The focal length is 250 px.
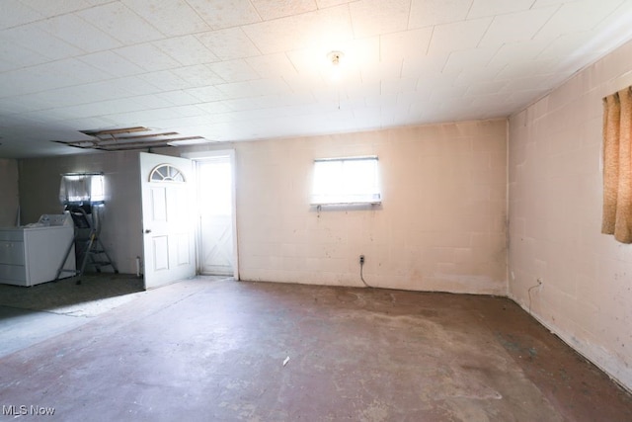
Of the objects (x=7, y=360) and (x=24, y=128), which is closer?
(x=7, y=360)

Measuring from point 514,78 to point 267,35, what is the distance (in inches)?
84.6

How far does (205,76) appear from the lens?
212 centimetres

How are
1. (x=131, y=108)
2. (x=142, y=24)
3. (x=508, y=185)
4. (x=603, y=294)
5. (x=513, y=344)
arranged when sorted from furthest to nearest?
(x=508, y=185), (x=131, y=108), (x=513, y=344), (x=603, y=294), (x=142, y=24)

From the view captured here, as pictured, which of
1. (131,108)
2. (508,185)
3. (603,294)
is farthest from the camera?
(508,185)

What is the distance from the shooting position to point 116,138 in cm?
407

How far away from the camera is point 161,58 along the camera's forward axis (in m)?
1.84

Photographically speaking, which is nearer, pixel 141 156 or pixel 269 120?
pixel 269 120

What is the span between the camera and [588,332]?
2100 millimetres

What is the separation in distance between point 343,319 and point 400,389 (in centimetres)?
112

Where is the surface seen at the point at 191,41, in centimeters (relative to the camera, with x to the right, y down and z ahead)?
(-80, -109, 164)

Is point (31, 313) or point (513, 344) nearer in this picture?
point (513, 344)

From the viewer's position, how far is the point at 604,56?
6.20 ft

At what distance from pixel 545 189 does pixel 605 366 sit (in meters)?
1.56

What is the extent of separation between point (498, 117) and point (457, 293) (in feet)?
7.86

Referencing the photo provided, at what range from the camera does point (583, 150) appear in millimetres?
2139

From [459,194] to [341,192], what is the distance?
1646 mm

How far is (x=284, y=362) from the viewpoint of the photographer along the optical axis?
2.13 meters

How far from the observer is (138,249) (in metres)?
4.88

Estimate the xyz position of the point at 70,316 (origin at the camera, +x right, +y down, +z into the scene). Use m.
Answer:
(-2.97, 1.28, 3.09)

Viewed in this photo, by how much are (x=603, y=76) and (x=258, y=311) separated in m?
3.85

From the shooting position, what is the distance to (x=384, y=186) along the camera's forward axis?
3752 millimetres

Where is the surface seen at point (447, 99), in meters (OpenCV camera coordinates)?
(1.39, -1.17, 2.68)
